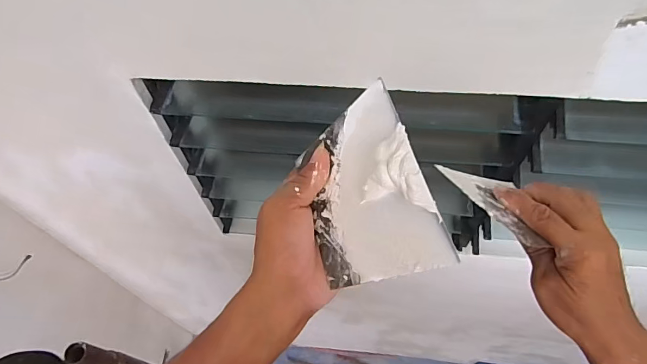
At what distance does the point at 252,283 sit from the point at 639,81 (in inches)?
20.69

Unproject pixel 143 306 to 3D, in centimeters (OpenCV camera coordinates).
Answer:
(-82.8, 57.1, 187.0)

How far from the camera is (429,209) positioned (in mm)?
260

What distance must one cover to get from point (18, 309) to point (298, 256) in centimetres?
122.1

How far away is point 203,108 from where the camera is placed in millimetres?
805

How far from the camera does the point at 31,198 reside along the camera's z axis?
3.408 feet

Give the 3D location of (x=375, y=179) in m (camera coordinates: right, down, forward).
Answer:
(0.036, -0.002, 0.280)

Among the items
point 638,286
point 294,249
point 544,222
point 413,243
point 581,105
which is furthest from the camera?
point 638,286

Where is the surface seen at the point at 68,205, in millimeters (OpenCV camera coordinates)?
(-660, 61, 1053)

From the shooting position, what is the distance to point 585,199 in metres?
0.343

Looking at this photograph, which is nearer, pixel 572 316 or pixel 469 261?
pixel 572 316

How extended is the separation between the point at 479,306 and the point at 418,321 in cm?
33.8

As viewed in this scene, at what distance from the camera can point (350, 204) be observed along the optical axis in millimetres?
304

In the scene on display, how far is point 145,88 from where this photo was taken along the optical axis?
25.31 inches

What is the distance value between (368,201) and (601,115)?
492 millimetres

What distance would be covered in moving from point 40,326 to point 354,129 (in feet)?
4.452

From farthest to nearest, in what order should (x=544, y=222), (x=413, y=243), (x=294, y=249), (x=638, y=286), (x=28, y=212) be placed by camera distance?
(x=638, y=286)
(x=28, y=212)
(x=544, y=222)
(x=294, y=249)
(x=413, y=243)

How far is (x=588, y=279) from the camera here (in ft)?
1.012

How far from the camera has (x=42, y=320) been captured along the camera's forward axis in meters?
1.239

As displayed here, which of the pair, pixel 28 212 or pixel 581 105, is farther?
pixel 28 212

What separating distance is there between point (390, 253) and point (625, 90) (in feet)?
1.465

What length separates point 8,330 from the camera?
3.648 feet

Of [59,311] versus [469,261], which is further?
[469,261]
